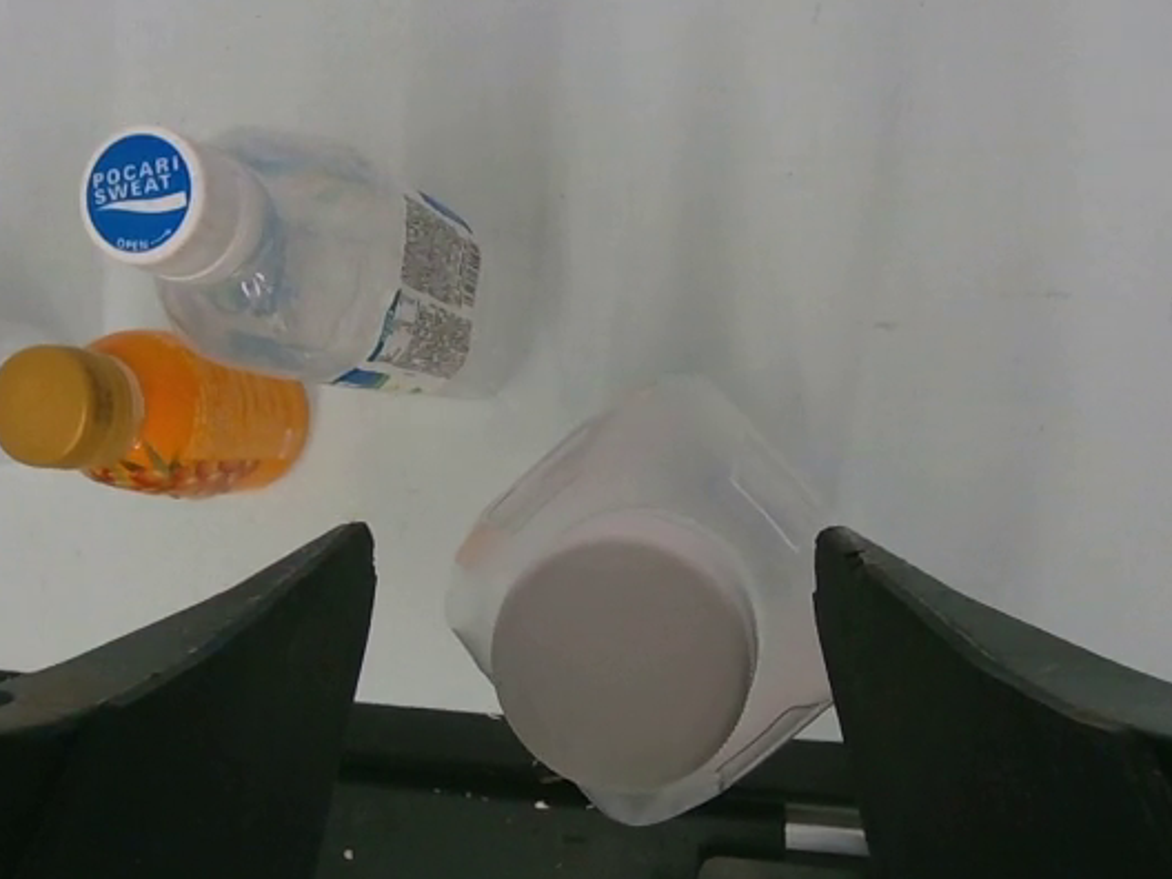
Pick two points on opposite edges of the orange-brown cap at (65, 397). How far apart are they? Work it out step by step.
Actual size ≈ 4.0 cm
Edges: (65, 345), (65, 469)
Size in the image = 469 - 345 = 124 px
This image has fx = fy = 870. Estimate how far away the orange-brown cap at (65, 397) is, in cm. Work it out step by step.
Depth = focal length · actual size / size in the image = 870 · 4.0 / 124 = 28.1 cm
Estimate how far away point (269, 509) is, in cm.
38.6
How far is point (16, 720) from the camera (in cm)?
6.8
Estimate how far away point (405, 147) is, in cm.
37.5
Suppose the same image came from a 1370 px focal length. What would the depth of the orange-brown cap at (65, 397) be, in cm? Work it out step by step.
Depth = focal length · actual size / size in the image = 1370 · 4.0 / 124 = 44.2 cm
